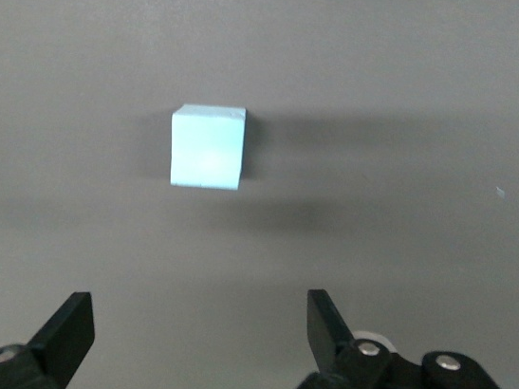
| Euclidean distance to the blue block @ (208, 133) from fingertips | 6.5 inches |
